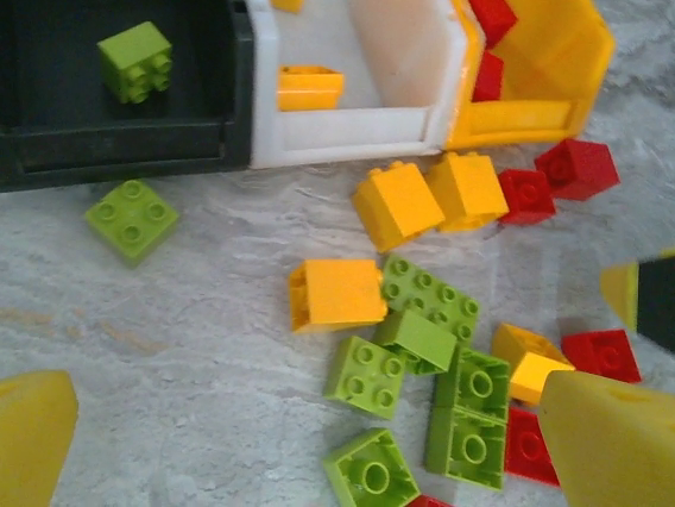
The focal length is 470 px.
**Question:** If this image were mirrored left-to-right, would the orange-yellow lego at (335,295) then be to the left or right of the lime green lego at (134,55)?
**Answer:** left

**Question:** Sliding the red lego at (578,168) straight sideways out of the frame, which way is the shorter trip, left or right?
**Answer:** right

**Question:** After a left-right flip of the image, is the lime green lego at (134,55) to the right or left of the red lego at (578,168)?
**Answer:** right

